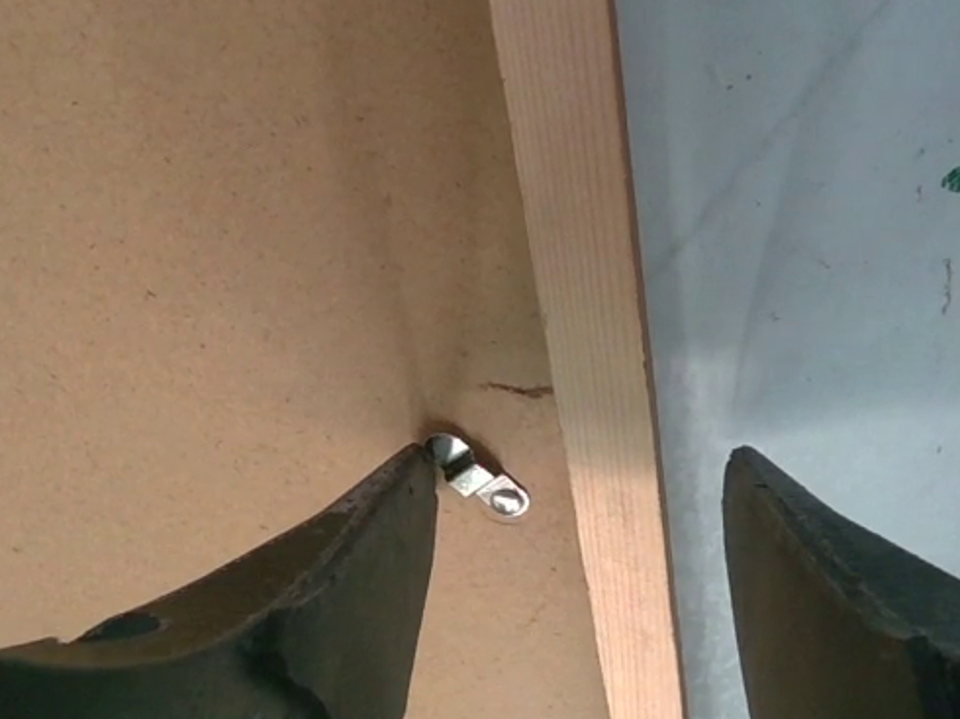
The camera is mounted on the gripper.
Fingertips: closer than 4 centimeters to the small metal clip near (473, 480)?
yes

